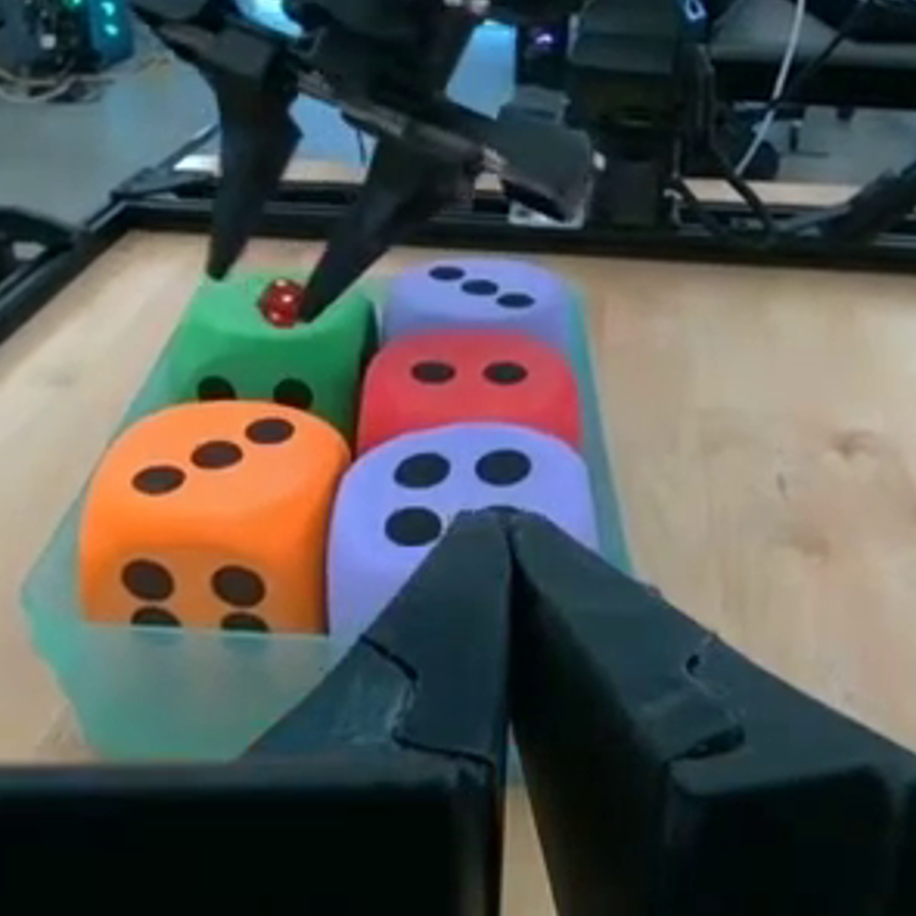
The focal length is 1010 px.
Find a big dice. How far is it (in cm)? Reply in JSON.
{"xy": [448, 377], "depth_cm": 38.1}
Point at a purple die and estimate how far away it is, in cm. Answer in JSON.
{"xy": [464, 467], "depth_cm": 31.4}
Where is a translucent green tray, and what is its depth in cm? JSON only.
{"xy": [181, 690], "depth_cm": 29.8}
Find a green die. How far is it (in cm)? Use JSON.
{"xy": [243, 358], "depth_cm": 41.5}
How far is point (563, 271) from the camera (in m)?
0.670
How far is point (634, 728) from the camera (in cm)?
6.3
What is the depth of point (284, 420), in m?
0.354
